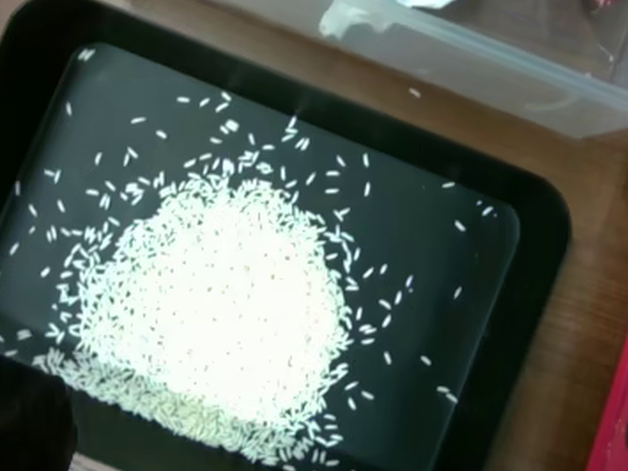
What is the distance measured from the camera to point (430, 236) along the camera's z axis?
0.938 feet

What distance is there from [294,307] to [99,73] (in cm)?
15.3

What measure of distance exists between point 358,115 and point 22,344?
0.652ft

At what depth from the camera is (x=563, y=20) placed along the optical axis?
28.4cm

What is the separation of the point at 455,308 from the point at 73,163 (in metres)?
0.204

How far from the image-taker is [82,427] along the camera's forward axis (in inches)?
11.44

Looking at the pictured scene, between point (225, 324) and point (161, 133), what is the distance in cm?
10.0

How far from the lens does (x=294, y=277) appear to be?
0.288 meters

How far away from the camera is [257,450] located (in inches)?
11.39

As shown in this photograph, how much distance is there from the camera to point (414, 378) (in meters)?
0.287

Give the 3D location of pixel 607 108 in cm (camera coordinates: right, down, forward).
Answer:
(10.8, -4.6, 20.1)

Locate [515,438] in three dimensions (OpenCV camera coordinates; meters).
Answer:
(0.102, 0.102, 0.286)

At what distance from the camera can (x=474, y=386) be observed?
28.2cm

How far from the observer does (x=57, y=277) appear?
0.294m

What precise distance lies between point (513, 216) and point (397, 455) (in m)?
0.132

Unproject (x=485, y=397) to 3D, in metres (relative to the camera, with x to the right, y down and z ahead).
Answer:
(0.082, 0.077, 0.273)

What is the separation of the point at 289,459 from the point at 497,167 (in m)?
0.173

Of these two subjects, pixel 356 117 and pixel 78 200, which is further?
pixel 78 200

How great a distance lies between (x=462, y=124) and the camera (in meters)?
0.288

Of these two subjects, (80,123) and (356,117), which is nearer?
(356,117)
